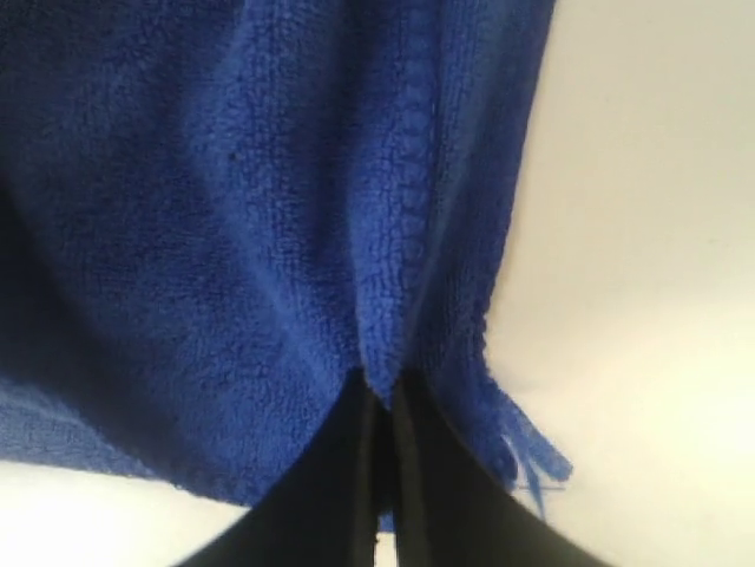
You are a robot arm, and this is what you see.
Estimate how far from the lens the blue towel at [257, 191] is. 12.2 centimetres.
how to center the jaws on the blue towel? left or right, up or down, how much Left by 2.6 centimetres; up by 4.2 centimetres.
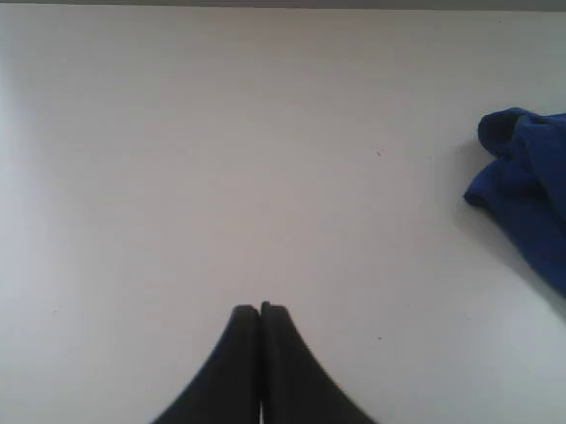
Estimate how far from the lens the blue towel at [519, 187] is. 35.2 centimetres.
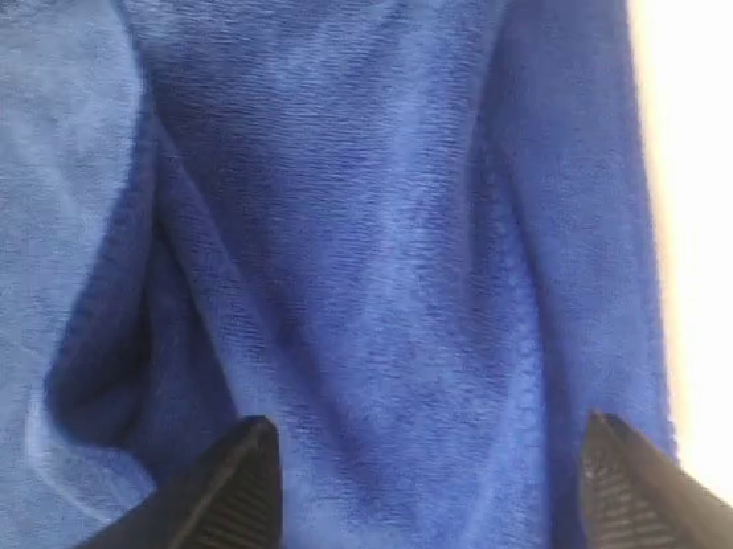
Estimate how far from the lens the blue towel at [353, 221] is. 18.1 centimetres.
